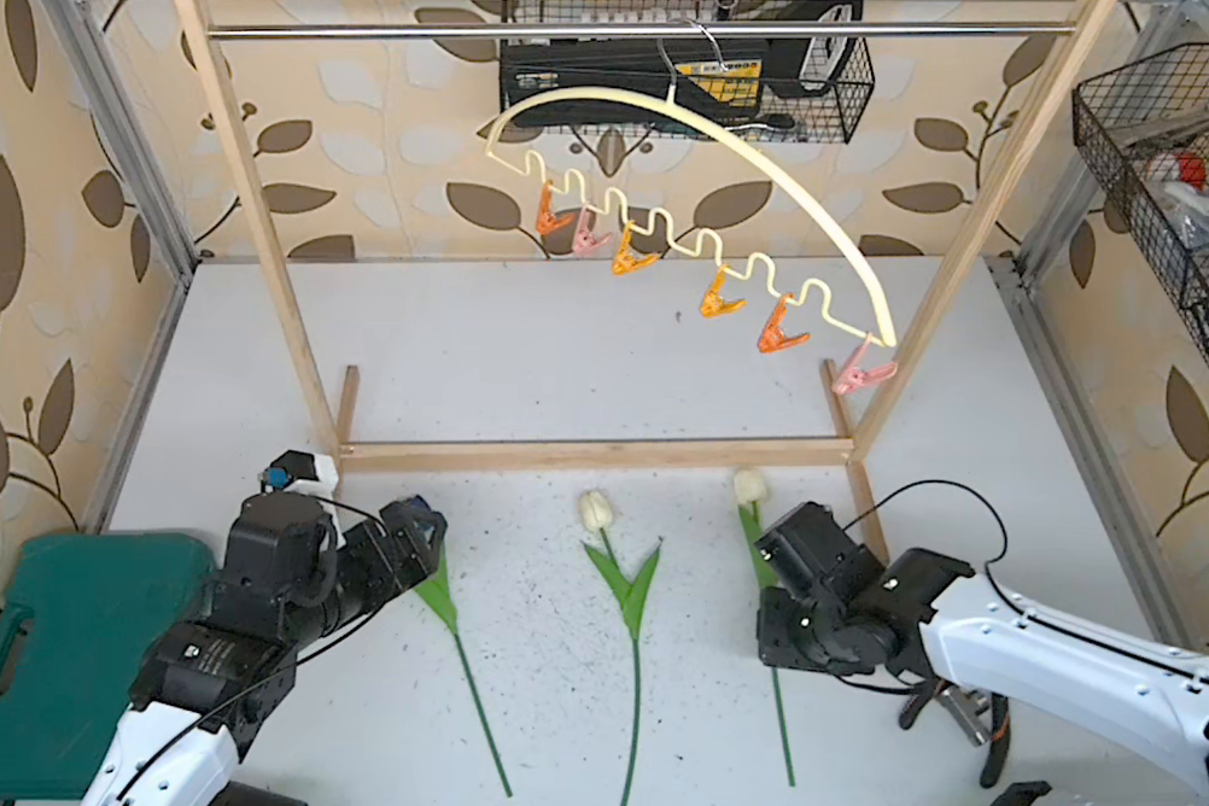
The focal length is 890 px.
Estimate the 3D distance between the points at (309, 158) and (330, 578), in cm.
66.3
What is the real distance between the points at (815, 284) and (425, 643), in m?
0.53
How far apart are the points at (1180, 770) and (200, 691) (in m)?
0.55
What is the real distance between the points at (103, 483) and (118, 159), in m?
0.40
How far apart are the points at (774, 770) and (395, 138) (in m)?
0.82
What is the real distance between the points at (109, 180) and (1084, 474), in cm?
121.5
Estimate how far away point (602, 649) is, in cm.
89.2
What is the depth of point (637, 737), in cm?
83.8
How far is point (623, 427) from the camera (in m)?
1.06
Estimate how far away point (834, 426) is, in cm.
105.4
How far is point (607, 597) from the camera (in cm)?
92.6
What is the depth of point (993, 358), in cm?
113.1
